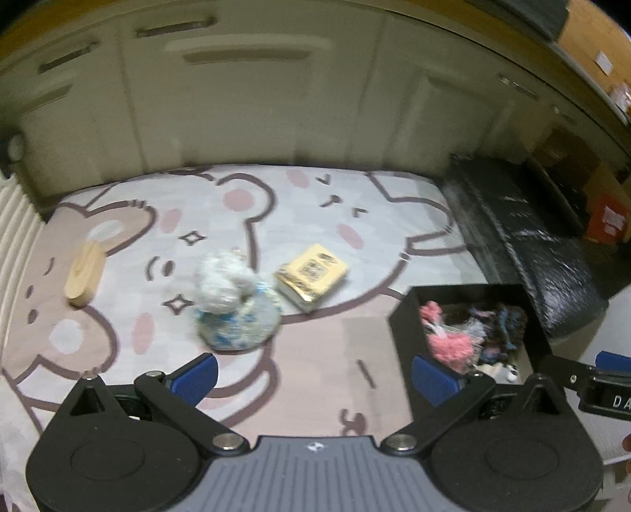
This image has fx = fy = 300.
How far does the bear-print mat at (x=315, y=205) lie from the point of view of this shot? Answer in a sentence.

Seen from the camera, the bear-print mat at (x=315, y=205) lies at a depth of 43.2 cm.

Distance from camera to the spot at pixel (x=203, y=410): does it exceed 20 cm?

Yep.

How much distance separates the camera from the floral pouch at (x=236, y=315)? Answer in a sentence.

Relative to the camera, the floral pouch at (x=236, y=315) sits at a depth of 28.6 cm.

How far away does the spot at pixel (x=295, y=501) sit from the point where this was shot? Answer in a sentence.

The camera sees the spot at pixel (x=295, y=501) at a depth of 4.4 cm.

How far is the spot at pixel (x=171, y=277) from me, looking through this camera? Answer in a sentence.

The spot at pixel (x=171, y=277) is at a depth of 33.3 cm.

